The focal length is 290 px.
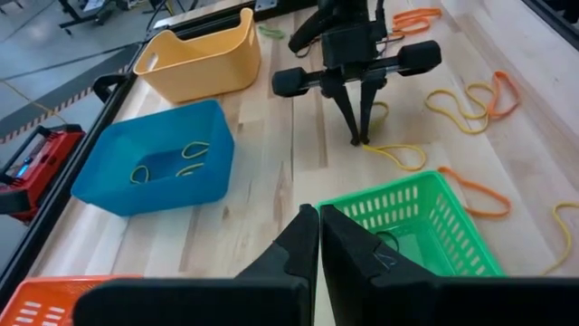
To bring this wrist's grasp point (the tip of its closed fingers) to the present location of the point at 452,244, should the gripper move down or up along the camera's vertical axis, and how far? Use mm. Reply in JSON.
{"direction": "down", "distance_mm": 47}

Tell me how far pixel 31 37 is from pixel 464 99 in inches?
222.45

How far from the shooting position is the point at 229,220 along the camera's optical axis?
345 millimetres

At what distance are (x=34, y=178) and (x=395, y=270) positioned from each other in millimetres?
1764

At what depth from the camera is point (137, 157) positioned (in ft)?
1.49

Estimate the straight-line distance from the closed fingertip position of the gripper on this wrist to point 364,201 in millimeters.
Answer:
157

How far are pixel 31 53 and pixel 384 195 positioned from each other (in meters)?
5.06

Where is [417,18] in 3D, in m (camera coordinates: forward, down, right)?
(0.488, -0.247, 0.211)

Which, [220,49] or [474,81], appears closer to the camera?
[474,81]

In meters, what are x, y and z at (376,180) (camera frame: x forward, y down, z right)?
(0.324, 0.016, 0.094)

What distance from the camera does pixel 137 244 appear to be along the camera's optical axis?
36.1cm

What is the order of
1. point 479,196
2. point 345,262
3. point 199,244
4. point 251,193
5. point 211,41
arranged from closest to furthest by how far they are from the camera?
point 345,262, point 479,196, point 199,244, point 251,193, point 211,41

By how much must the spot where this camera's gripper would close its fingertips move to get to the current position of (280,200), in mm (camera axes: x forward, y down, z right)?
(233, 22, -24)

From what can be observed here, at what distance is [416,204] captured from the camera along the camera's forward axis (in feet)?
0.87

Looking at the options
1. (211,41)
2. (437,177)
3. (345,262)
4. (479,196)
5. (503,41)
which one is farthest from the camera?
(211,41)

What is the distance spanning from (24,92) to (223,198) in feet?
12.64

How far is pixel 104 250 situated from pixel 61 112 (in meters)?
2.84

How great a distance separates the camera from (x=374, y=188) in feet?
0.83

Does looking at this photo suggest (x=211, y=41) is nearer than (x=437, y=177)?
No

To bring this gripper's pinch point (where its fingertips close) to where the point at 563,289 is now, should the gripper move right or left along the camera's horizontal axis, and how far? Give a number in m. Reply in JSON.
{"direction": "right", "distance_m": 0.022}

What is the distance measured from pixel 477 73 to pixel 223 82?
36.9cm

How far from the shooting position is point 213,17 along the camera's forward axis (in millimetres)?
689

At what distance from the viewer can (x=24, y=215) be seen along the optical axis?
1.36 metres

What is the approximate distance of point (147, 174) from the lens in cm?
42.8

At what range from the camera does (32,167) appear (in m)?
1.39

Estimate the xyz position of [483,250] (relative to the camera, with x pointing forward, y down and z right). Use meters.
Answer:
(0.201, 0.059, 0.133)

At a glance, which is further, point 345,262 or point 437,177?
point 437,177
